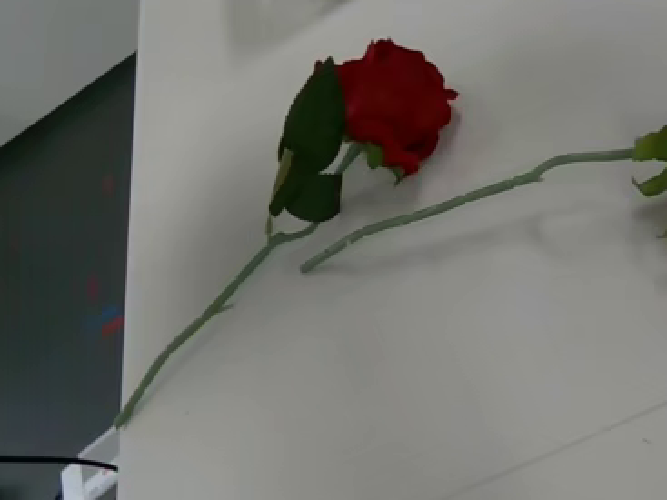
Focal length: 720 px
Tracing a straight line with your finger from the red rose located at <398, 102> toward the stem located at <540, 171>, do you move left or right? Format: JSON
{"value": "right"}
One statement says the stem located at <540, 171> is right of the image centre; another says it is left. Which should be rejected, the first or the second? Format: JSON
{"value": "the second"}
